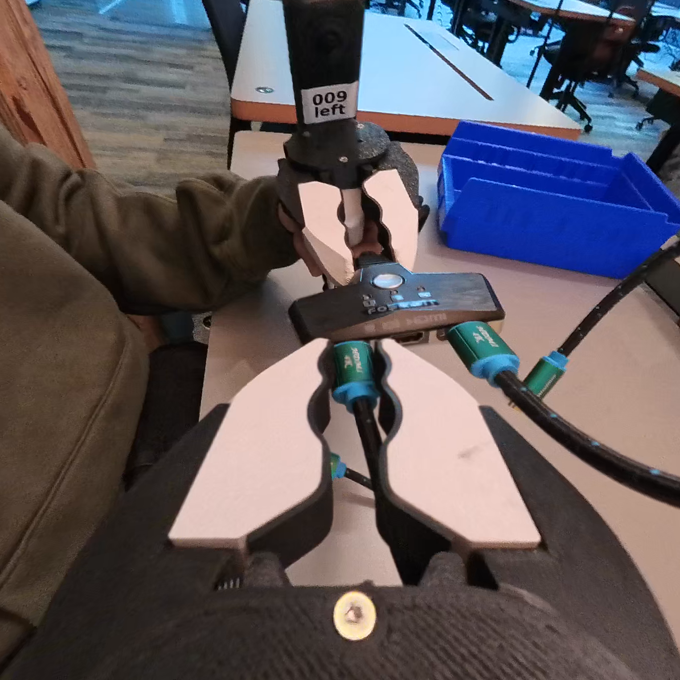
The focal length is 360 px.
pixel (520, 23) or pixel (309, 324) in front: pixel (309, 324)
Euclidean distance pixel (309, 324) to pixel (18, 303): 22.4 centimetres
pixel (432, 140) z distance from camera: 82.2 centimetres
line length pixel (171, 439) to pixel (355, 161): 27.0 centimetres
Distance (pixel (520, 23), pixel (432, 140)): 307.1 centimetres
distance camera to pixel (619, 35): 274.2 centimetres
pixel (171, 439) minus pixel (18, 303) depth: 6.3 centimetres
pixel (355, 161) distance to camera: 25.5 centimetres
